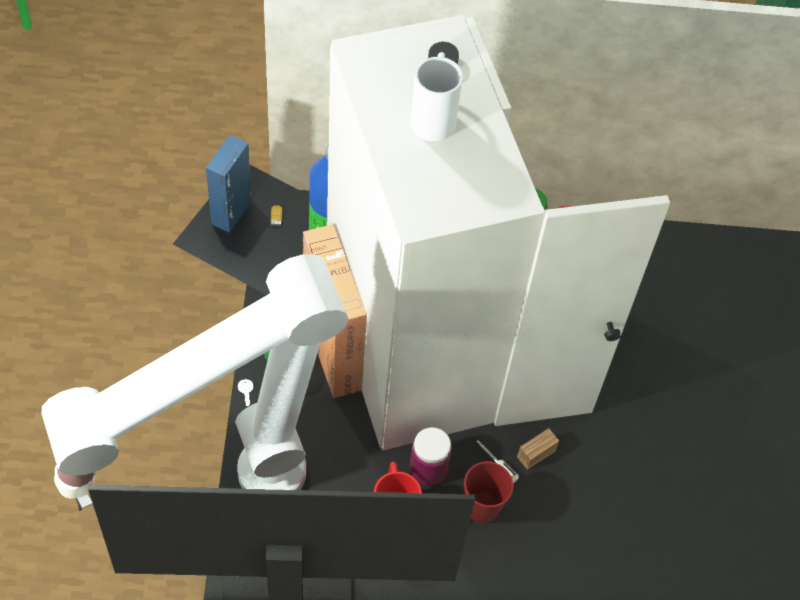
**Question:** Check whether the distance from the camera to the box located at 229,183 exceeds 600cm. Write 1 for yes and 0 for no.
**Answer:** 0

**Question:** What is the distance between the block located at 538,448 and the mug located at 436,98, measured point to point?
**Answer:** Around 81cm.

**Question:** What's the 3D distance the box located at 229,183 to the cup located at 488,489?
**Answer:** Around 75cm.

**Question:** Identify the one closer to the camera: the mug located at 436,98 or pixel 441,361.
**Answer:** The mug located at 436,98.

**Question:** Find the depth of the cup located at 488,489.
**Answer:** Around 264cm.

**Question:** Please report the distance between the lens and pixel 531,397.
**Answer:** Around 264cm.

